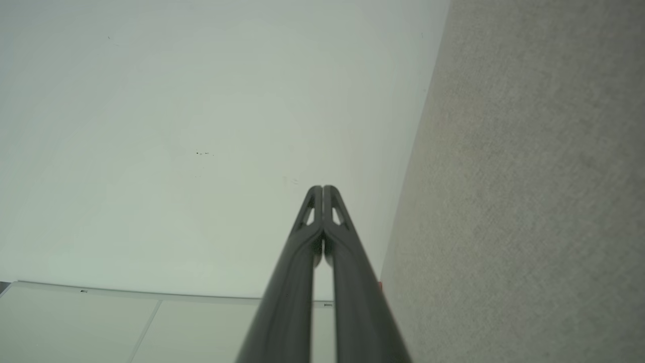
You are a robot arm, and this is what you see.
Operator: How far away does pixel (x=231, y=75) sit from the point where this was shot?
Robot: 53 centimetres
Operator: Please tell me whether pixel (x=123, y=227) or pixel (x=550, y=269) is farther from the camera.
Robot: pixel (x=123, y=227)
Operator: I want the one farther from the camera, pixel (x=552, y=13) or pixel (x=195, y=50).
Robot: pixel (x=195, y=50)
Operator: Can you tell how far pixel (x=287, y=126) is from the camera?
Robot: 61 centimetres
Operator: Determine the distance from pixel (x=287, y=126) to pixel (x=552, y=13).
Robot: 52 centimetres
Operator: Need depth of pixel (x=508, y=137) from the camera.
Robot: 17 centimetres
